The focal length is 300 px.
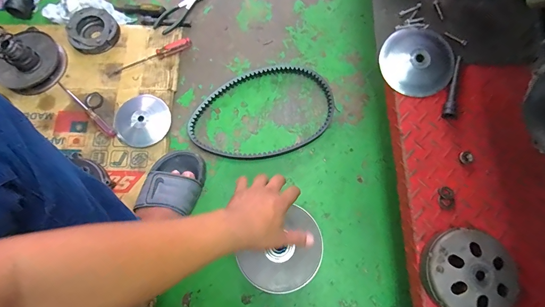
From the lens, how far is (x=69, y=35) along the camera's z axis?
27.37 inches

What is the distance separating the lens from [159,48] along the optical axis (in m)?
0.720

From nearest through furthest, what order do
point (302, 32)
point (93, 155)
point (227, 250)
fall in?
point (227, 250) < point (93, 155) < point (302, 32)

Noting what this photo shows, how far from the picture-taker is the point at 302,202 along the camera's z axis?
2.101 ft

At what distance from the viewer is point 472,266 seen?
43.1 centimetres

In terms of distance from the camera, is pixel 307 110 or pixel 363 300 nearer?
pixel 363 300

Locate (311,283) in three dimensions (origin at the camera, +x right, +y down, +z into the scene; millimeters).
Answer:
(79, 259, 597)

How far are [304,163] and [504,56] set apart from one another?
431mm

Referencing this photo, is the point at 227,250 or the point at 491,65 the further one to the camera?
the point at 491,65

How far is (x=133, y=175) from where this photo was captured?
644 mm

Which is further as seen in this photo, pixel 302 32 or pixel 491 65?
pixel 302 32

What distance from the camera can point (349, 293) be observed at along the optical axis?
593mm

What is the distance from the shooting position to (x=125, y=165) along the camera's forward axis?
646 mm

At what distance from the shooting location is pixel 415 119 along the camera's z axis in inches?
21.05

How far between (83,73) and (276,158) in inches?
19.59

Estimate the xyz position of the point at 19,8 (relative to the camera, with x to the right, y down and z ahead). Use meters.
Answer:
(-0.628, -0.361, 0.736)

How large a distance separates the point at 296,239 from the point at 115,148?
1.491ft

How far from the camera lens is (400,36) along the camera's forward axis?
55.2 centimetres

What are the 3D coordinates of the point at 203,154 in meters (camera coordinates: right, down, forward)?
(-0.155, 0.001, 0.668)

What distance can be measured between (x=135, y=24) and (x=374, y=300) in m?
0.833

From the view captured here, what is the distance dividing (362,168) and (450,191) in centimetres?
19.2

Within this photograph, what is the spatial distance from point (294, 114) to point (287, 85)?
76 mm

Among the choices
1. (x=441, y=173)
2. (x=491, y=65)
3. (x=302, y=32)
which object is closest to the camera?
(x=441, y=173)
